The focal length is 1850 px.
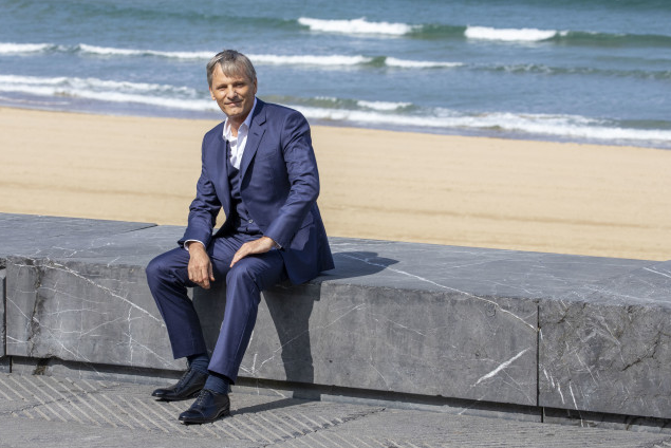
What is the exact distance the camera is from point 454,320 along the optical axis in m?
6.70

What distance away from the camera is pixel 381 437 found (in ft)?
21.4

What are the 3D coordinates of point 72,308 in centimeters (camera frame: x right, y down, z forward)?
(-107, 34, 752)

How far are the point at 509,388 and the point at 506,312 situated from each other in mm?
297

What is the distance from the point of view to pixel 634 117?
25.2 metres

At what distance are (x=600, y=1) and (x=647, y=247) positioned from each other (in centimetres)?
3576

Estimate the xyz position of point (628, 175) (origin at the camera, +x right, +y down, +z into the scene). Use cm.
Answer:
(284, -47, 1799)

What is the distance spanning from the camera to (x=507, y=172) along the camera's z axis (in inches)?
706

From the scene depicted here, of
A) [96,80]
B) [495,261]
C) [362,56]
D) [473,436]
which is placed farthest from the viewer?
[362,56]

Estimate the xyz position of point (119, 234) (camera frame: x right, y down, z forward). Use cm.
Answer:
(-99, 5, 855)

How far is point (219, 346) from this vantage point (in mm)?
6733

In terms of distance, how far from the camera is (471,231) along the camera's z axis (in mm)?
14497

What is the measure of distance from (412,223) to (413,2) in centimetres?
3738

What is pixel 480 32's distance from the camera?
143 feet

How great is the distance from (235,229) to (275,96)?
21.5 meters

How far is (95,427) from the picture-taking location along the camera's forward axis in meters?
6.71

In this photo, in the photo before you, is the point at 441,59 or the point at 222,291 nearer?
the point at 222,291

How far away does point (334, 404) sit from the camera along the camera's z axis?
7.16 m

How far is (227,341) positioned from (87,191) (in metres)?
9.94

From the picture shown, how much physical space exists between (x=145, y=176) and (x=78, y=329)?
391 inches

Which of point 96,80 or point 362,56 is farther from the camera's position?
point 362,56

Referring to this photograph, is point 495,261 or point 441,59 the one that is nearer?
point 495,261

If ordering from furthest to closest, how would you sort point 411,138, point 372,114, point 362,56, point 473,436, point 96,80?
point 362,56, point 96,80, point 372,114, point 411,138, point 473,436
